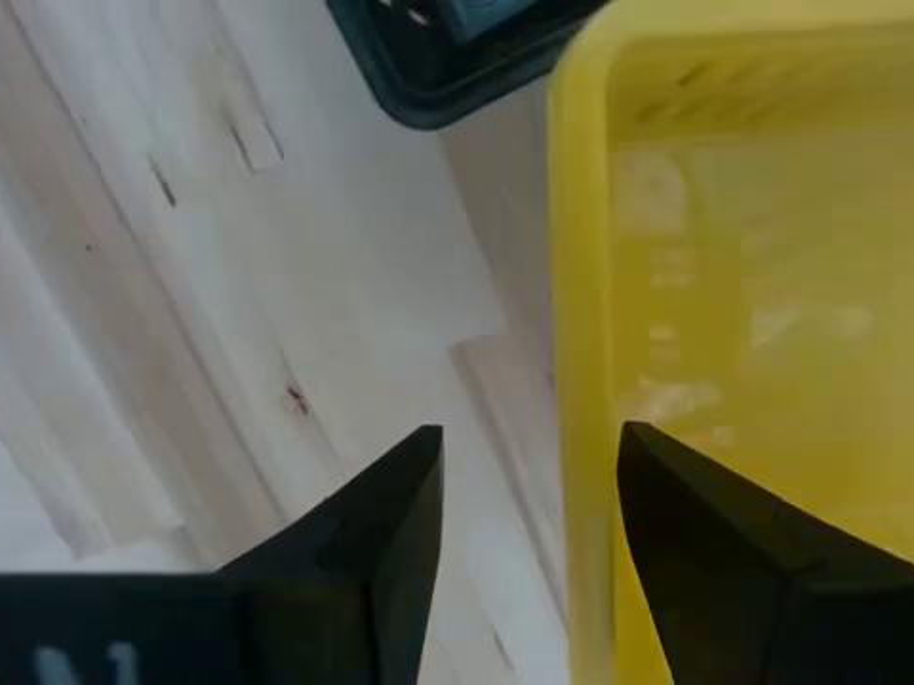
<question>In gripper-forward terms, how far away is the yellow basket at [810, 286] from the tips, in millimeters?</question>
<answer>Something like 51 mm.</answer>
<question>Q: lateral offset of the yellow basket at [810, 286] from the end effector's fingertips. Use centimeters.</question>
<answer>It comes to 7.2 cm right.</answer>
